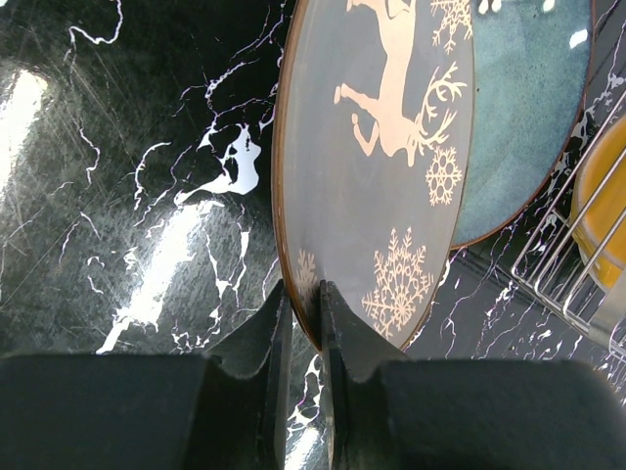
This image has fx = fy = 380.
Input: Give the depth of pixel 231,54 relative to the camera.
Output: The camera is 0.196 m from pixel 231,54.
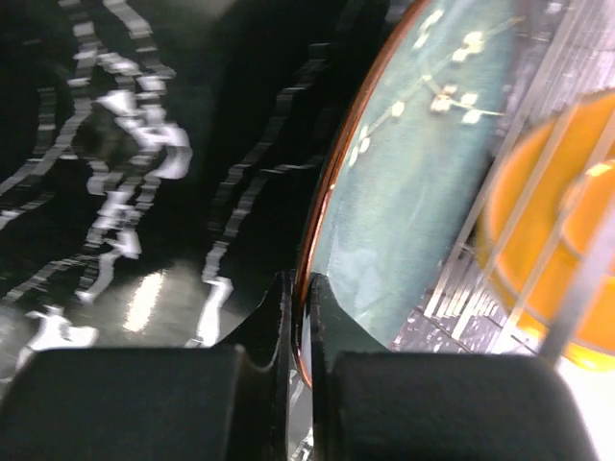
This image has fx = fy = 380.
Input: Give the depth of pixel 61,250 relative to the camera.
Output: The camera is 0.103 m from pixel 61,250.
